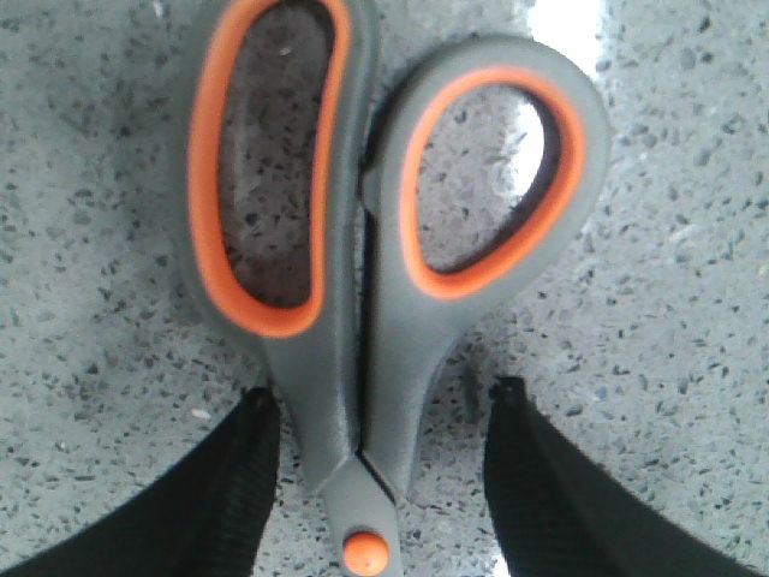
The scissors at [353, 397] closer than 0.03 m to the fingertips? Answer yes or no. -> yes
